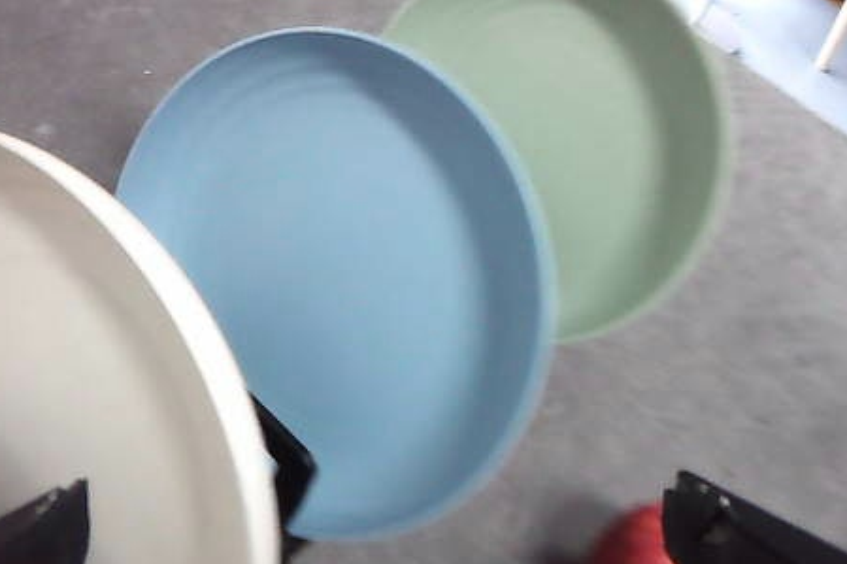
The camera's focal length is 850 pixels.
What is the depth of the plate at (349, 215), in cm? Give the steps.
Physical size ≈ 19.7 cm
Opposite edges: (247, 41), (475, 486)
Size in pixels = √((475 - 247)² + (486 - 41)²) = 500 px
Depth = focal length × physical size / size in pixels = 850 × 19.7 / 500 = 33.5 cm
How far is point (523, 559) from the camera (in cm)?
40.9
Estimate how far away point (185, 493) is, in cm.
25.0
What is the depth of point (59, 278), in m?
0.263
